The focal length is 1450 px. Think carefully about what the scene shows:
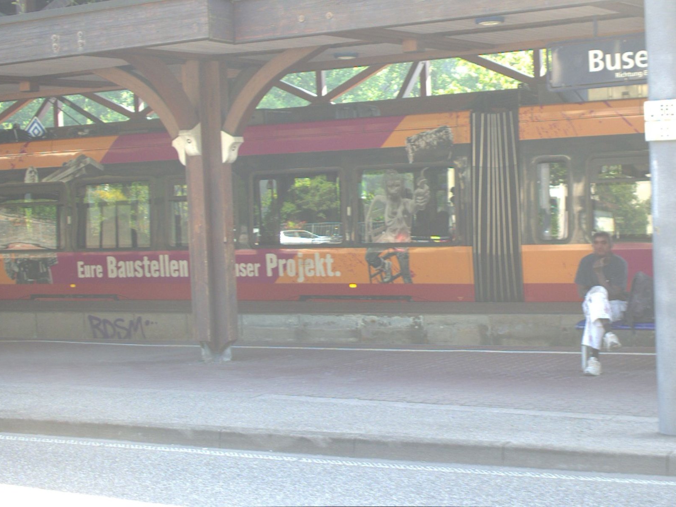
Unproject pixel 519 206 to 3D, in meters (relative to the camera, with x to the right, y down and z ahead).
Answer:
(2.73, -0.70, 21.70)

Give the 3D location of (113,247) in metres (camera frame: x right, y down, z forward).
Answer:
(-4.01, -0.11, 25.93)

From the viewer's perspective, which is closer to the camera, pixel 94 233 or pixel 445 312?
pixel 445 312

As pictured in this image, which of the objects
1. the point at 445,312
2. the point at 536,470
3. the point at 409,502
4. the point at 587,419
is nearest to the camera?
the point at 409,502

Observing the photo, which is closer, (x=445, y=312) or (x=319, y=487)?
(x=319, y=487)

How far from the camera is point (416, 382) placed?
12.8 m

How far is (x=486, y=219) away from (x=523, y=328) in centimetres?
308

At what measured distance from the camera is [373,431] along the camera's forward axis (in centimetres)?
990

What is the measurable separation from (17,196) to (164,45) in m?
18.3

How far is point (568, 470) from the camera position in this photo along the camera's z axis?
8539 millimetres

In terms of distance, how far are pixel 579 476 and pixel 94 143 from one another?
744 inches

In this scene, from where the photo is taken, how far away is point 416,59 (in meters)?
15.1

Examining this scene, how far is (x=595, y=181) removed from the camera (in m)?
21.0

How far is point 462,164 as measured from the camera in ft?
72.5

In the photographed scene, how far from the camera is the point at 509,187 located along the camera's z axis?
21.7 metres

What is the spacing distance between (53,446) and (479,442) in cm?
301

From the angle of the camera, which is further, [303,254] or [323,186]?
[323,186]

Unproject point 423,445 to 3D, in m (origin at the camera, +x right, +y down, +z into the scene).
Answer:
(0.55, 1.22, 9.28)

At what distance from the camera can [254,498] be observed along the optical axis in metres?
8.24

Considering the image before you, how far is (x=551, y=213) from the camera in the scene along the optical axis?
21.4 meters

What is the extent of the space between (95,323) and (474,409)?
13.1 m

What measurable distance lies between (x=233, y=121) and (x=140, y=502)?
7181 mm

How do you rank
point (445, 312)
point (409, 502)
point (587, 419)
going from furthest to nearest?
point (445, 312), point (587, 419), point (409, 502)
